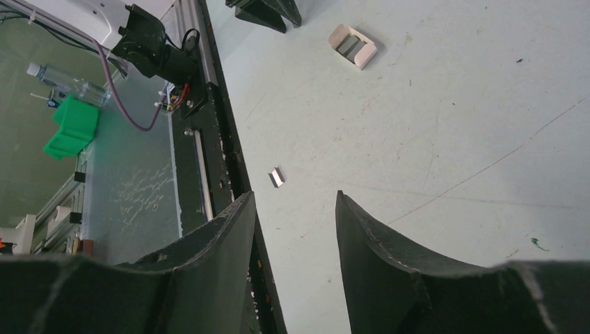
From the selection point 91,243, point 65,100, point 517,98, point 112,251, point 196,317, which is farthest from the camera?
point 65,100

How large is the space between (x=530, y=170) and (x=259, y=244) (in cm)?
29.4

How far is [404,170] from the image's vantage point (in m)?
0.299

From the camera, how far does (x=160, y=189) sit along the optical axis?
0.554 m

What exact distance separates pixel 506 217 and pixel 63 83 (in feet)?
3.324

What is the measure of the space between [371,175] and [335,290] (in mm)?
125

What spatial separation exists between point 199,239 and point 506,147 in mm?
266

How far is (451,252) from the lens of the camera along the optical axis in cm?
25.5

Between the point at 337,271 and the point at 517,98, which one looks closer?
the point at 517,98

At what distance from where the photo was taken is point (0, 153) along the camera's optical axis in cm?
135.0

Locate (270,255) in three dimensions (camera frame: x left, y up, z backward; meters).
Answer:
(0.034, -0.108, -0.370)

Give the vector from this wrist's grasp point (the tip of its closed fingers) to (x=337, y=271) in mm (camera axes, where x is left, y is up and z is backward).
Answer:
(-43, -91, -163)

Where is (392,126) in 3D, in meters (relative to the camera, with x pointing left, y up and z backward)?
(-0.101, 0.044, -0.320)

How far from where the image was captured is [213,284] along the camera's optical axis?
7.5 cm

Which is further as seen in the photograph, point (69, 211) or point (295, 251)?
point (69, 211)

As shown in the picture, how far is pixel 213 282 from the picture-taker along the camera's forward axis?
2.95 inches

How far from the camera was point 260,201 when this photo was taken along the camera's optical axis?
40.4 cm

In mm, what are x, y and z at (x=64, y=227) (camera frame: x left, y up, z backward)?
(578, -151, -735)

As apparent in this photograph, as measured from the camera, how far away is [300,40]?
44.3 cm

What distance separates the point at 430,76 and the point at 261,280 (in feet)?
0.995

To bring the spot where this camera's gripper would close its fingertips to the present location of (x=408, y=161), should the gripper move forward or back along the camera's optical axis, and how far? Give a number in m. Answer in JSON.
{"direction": "forward", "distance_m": 0.149}

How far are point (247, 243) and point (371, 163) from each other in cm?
22.3

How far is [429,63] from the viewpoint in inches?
12.37

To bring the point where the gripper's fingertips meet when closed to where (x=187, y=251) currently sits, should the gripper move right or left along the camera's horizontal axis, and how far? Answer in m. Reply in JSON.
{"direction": "left", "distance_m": 0.027}

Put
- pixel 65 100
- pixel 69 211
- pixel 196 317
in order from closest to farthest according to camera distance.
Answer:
pixel 196 317
pixel 69 211
pixel 65 100

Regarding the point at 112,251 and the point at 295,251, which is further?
the point at 112,251

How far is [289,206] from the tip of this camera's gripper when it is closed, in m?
0.225
